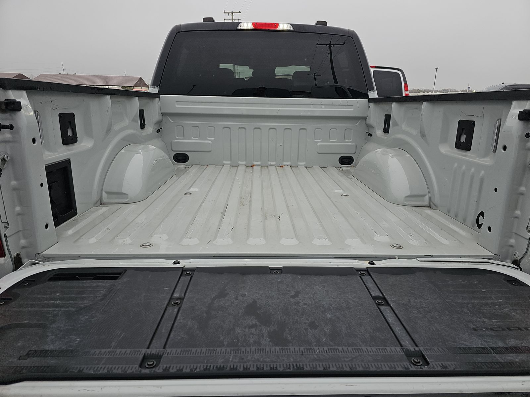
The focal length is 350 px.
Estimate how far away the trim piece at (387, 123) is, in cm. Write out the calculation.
Opposite edges: (387, 114), (385, 133)
Physical span ≈ 13.2 cm
Span in the image = √((387 - 385)² + (133 - 114)²) = 19 px
Distance = focal length · physical span / span in the image = 350 · 13.2 / 19 = 243.2 cm
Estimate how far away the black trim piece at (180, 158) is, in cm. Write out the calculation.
Opposite edges: (172, 158), (189, 158)
Physical span ≈ 12.8 cm
Span in the image = 189 - 172 = 17 px
Distance = focal length · physical span / span in the image = 350 · 12.8 / 17 = 263.5 cm
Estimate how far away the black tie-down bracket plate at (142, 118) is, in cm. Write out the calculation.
Opposite edges: (141, 109), (143, 129)
Physical span ≈ 13.4 cm
Span in the image = √((143 - 141)² + (129 - 109)²) = 20 px
Distance = focal length · physical span / span in the image = 350 · 13.4 / 20 = 234.5 cm
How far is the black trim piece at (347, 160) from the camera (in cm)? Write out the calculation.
Opposite edges: (338, 160), (353, 160)
Physical span ≈ 12.5 cm
Span in the image = 353 - 338 = 15 px
Distance = focal length · physical span / span in the image = 350 · 12.5 / 15 = 291.7 cm
